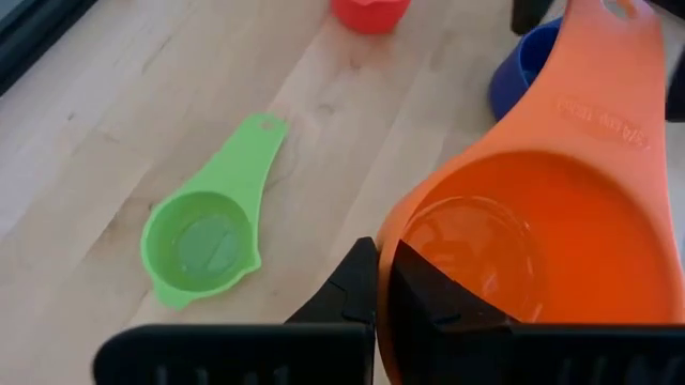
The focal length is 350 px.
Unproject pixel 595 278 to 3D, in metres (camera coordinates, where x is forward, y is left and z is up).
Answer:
(0.110, -0.080, -0.026)

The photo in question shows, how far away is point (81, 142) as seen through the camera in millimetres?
237

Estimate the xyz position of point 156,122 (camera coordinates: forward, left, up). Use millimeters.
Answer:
(251, 137, 54)

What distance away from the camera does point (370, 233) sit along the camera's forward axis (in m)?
0.258

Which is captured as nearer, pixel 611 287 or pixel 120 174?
pixel 611 287

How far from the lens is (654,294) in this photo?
9.9 centimetres

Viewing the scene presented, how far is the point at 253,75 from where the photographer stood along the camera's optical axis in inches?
10.83

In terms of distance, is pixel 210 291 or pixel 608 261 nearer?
pixel 608 261

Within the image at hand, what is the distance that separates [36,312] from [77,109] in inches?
5.37

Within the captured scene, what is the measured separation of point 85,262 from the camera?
218 millimetres

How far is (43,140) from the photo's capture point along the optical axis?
0.233 m

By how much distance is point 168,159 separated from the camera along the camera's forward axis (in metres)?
0.246

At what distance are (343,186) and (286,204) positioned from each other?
0.045m

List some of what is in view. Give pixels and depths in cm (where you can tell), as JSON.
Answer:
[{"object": "red cup", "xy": [369, 12]}, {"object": "green cup", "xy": [204, 241], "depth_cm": 23.3}]

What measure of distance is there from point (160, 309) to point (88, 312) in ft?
0.135

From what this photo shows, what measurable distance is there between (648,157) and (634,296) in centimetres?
4.1

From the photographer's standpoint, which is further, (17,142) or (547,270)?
(17,142)

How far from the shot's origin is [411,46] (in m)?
0.311
